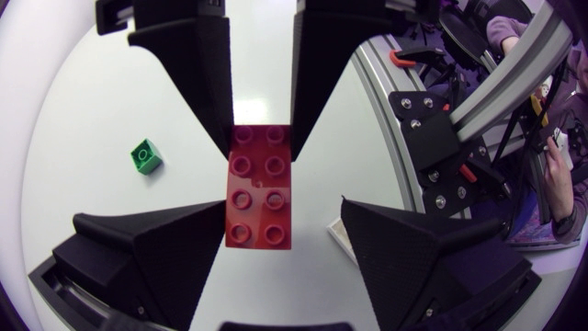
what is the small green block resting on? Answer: The green block is resting on the tabletop.
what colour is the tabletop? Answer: white
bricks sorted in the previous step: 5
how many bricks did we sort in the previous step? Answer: 5 bricks
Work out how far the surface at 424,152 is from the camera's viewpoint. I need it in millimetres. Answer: 176 mm
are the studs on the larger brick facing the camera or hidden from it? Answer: The studs are facing the camera.
